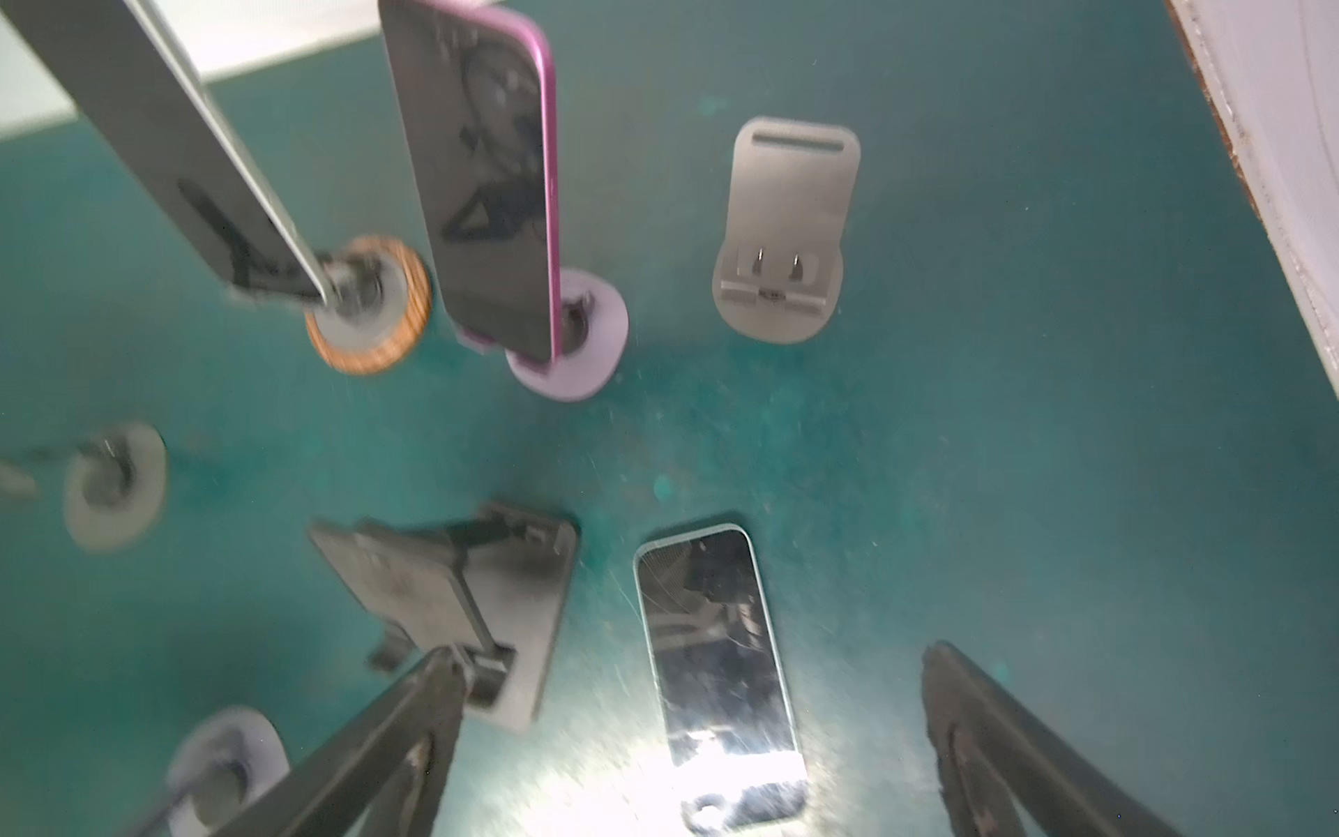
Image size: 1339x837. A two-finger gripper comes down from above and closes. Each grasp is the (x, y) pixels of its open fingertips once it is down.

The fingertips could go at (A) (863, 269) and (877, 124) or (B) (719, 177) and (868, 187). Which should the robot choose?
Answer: B

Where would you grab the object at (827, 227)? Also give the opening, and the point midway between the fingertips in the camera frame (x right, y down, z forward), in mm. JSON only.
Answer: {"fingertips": [[725, 161], [868, 213]], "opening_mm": 76, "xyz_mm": [53, -102, 236]}

